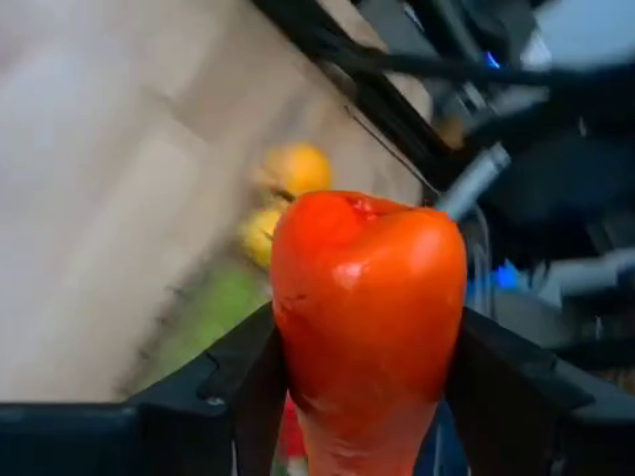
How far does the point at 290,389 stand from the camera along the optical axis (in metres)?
0.098

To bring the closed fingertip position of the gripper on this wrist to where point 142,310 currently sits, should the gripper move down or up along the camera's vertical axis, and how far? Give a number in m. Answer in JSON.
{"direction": "down", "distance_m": 0.027}

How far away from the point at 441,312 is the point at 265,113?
36.8 cm

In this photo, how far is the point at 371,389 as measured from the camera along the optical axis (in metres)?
0.084

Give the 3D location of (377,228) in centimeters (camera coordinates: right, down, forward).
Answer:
(1.1, -0.2, 7.8)

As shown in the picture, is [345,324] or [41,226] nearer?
[345,324]

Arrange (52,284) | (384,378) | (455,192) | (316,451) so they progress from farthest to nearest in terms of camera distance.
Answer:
(455,192), (52,284), (316,451), (384,378)

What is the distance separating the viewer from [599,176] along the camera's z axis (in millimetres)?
759

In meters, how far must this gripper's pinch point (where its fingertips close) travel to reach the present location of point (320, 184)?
0.267

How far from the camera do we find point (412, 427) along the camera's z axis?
9.7 cm

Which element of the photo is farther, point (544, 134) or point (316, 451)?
point (544, 134)

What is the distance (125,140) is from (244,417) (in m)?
0.286

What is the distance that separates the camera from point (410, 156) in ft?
1.911

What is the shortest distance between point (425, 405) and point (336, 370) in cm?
2.4

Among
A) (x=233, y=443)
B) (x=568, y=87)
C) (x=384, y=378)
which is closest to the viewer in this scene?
(x=233, y=443)

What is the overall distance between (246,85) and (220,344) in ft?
1.213

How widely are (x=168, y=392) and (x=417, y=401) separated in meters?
0.053

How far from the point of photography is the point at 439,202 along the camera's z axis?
0.565 metres

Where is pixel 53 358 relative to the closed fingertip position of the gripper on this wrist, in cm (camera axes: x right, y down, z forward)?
(-15.6, 4.7, 12.5)

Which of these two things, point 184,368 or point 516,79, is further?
point 516,79

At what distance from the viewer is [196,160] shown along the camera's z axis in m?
0.342

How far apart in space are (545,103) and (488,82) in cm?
8.0

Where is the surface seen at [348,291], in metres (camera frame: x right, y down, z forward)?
(0.005, 0.009, 0.073)

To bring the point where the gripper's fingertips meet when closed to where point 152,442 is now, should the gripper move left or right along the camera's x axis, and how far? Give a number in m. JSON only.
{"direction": "left", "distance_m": 0.023}

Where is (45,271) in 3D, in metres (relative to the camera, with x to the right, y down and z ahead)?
(-0.158, 0.020, 0.245)

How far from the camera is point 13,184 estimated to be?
0.247 m

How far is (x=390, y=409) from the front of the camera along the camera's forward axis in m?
0.089
